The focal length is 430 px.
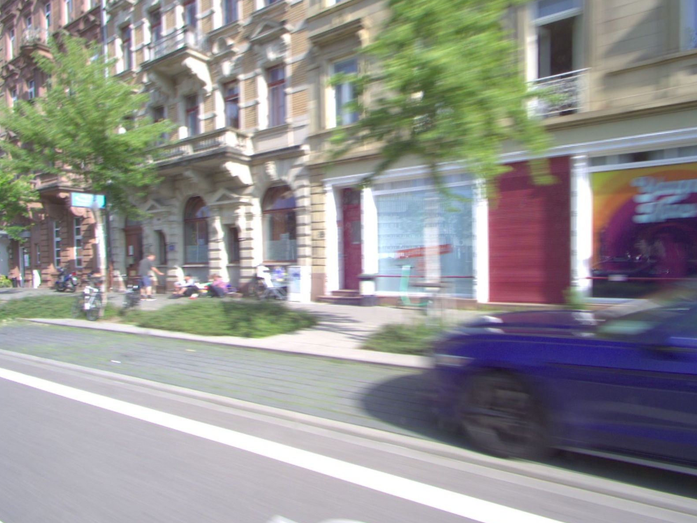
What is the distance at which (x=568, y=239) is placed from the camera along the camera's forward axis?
10044 mm

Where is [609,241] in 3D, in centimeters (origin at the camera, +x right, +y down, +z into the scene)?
(593, -43, 966)

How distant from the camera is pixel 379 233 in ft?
43.1

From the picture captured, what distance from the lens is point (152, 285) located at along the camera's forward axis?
1612cm

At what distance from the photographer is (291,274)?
46.3 feet

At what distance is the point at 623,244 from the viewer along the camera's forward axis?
9500 millimetres

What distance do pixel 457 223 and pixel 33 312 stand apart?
12442mm

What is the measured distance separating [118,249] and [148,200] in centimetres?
321

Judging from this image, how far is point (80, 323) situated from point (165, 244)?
9200mm

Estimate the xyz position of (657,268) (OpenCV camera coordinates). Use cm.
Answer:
(666, 15, 914)

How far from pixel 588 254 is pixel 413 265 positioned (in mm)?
4514

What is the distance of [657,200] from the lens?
360 inches

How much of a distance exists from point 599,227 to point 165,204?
16.1m

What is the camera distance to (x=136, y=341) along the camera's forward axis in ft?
28.3

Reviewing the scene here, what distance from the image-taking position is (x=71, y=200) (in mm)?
21729

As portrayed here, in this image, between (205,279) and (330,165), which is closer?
(330,165)

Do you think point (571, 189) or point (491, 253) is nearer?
point (571, 189)

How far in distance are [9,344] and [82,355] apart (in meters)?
2.53

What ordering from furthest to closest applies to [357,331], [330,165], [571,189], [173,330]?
1. [571,189]
2. [173,330]
3. [357,331]
4. [330,165]

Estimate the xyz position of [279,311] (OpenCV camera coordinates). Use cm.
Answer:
(-149, 105, 932)

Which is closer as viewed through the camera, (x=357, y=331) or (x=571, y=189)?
(x=357, y=331)

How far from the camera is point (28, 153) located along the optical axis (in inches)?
452

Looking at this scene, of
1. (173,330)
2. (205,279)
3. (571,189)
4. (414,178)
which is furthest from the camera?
(205,279)
